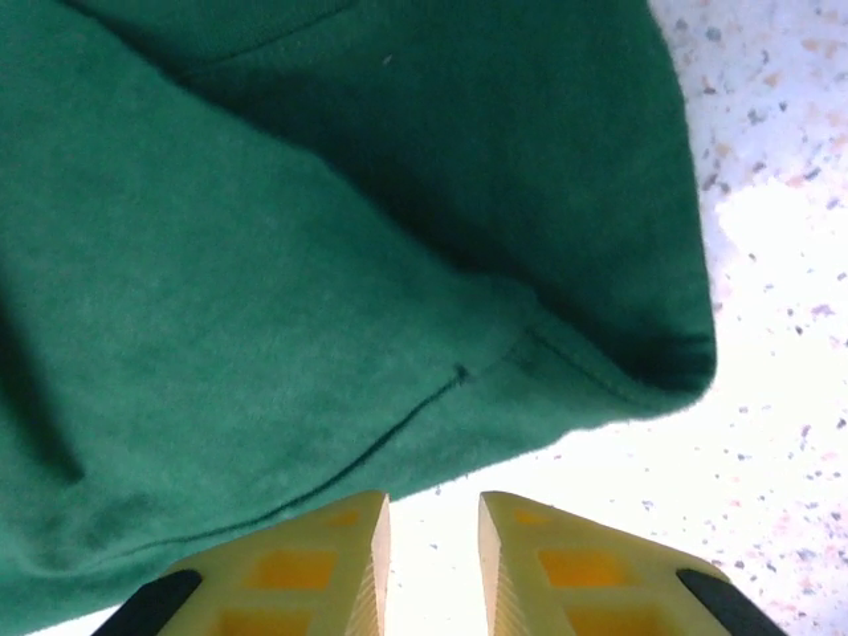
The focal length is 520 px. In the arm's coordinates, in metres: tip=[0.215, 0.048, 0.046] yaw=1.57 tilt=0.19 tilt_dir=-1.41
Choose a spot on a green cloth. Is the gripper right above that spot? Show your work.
Green cloth: at (334, 248)
Going straight down, the gripper lands at: (457, 409)
Offset right in the picture: about -0.026 m
Offset up in the picture: about 0.038 m
Picture right, in the arm's axes = (cos(yaw), sin(yaw)) = (cos(1.57), sin(1.57)) = (0.001, 1.000)
Picture up, in the arm's axes = (-sin(yaw), cos(yaw)) = (-1.000, 0.001)
Move = offset right * picture right + offset up * picture up = -0.026 * (0.001, 1.000) + 0.038 * (-1.000, 0.001) = (-0.038, -0.026) m
Target = tip + move = (0.215, 0.048) + (-0.038, -0.026) = (0.177, 0.022) m
Length of the move = sqrt((-0.038)^2 + (-0.026)^2) = 0.046 m
Lined up (within 0.02 m)? 0.046 >= 0.02, so no
